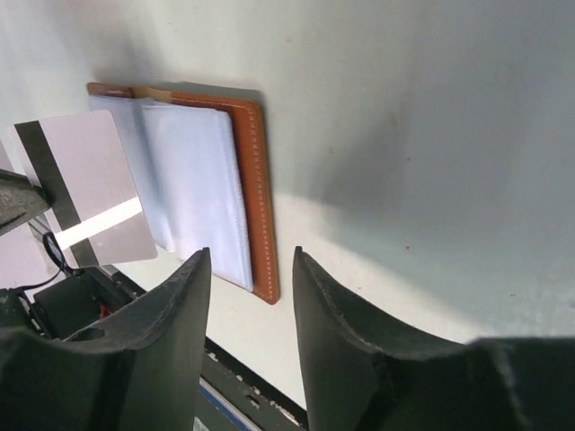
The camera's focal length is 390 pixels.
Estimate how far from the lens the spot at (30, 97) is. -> 14.1 in
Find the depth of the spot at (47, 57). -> 11.4 in
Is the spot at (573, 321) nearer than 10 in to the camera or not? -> Yes
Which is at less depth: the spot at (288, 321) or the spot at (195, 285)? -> The spot at (195, 285)
